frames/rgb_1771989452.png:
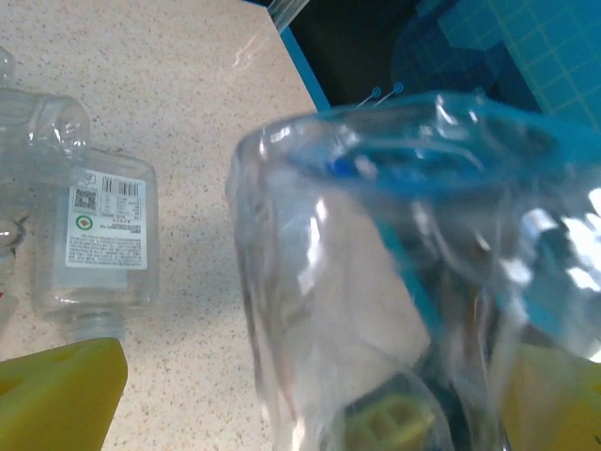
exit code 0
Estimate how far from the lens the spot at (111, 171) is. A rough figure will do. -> About 31 cm.
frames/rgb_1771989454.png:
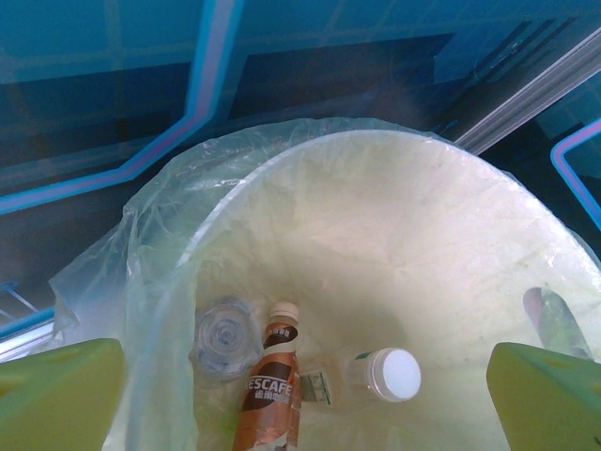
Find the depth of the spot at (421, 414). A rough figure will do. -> About 32 cm.
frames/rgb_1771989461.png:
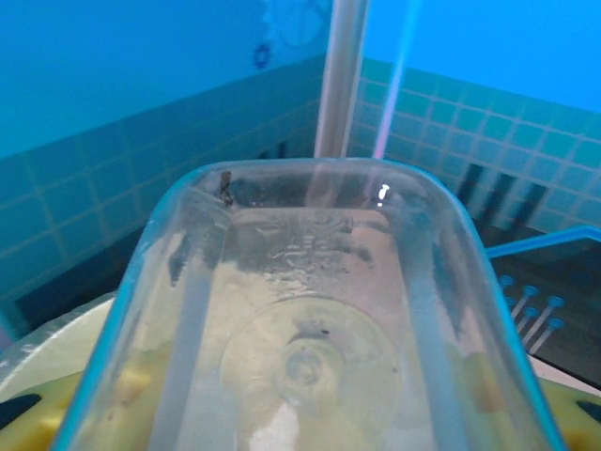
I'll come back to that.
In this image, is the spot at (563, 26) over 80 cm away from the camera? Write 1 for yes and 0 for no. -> 0
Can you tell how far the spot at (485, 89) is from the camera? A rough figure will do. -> About 48 cm.
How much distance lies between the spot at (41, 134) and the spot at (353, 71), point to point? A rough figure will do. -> About 43 cm.
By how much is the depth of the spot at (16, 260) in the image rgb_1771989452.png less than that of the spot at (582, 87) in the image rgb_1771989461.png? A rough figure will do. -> 14 cm.
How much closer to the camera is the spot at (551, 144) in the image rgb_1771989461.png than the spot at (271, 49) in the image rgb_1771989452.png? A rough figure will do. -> 19 cm.
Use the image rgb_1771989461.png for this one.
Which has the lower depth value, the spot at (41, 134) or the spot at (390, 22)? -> The spot at (41, 134).
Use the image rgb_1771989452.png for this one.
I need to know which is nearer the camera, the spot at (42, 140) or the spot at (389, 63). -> The spot at (42, 140).
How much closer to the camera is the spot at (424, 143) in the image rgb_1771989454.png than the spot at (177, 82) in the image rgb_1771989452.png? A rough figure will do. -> 27 cm.
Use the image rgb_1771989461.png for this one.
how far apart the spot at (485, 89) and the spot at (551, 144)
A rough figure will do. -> About 11 cm.
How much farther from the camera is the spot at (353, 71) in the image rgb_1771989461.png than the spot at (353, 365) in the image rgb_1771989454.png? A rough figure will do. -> 23 cm.
